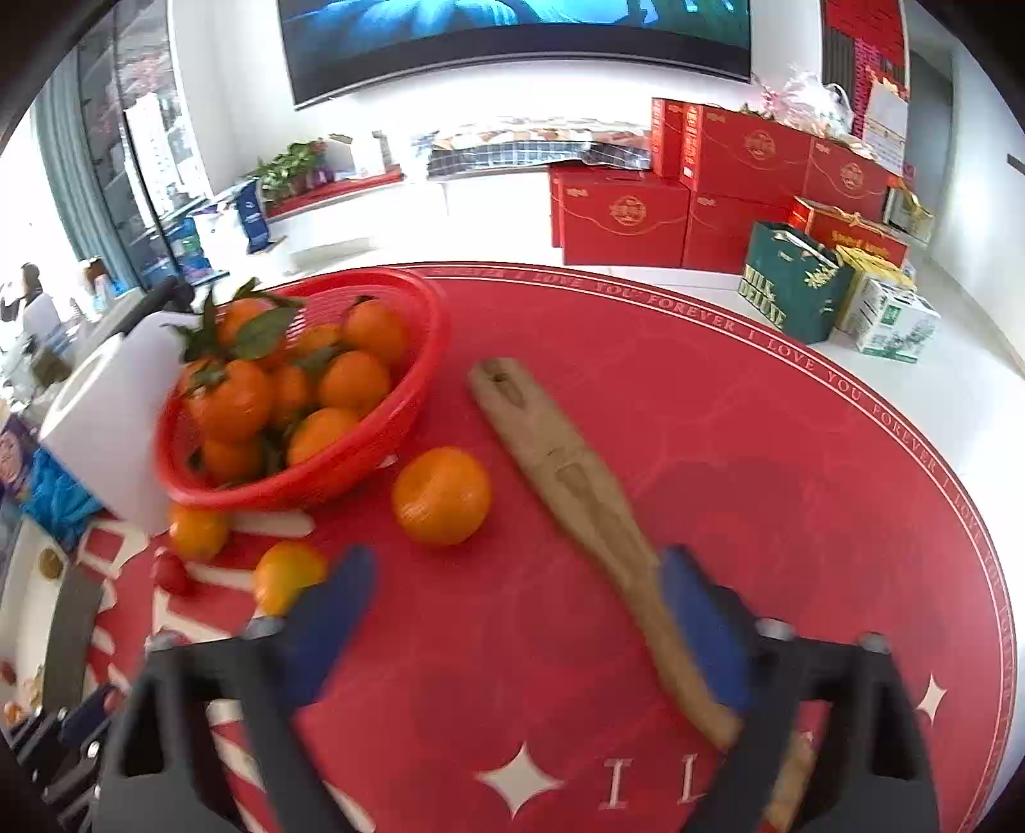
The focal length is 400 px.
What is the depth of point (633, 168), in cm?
108.3
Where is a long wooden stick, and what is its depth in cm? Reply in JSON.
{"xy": [571, 478], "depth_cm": 16.0}
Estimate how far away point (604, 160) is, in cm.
106.7
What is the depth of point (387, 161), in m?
1.26
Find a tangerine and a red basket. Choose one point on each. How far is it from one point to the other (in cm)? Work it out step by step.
Tangerine: pixel (442, 493), depth ≈ 13.6 cm
Red basket: pixel (350, 449), depth ≈ 12.7 cm
Difference in the image plane ≈ 3.5 cm
Depth difference = 13.6 − 12.7 = 0.9 cm
Total distance = √(difference in the image plane² + depth difference²) = √(3.5² + 0.9²) = 3.6 cm
